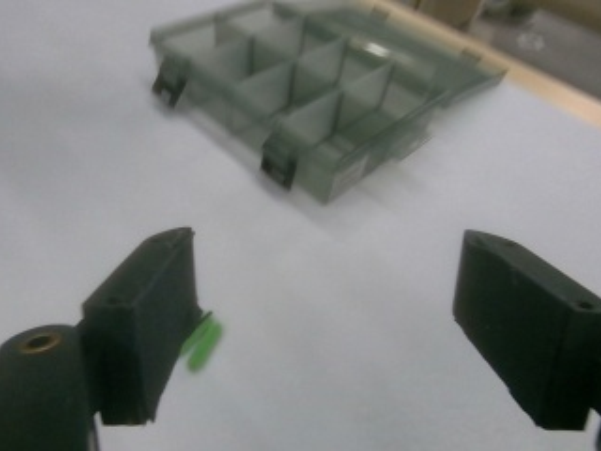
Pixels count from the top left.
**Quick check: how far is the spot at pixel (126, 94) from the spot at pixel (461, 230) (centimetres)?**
Straight line: 27.5 centimetres.

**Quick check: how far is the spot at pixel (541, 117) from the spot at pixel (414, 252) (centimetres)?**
Straight line: 21.7 centimetres.

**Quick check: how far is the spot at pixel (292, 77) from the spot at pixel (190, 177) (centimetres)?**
Straight line: 11.4 centimetres.

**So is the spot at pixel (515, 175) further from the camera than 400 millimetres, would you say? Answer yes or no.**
No.

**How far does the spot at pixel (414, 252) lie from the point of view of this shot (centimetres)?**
Its depth is about 25.6 centimetres.

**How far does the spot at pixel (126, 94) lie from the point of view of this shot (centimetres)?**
About 32.5 centimetres from the camera.

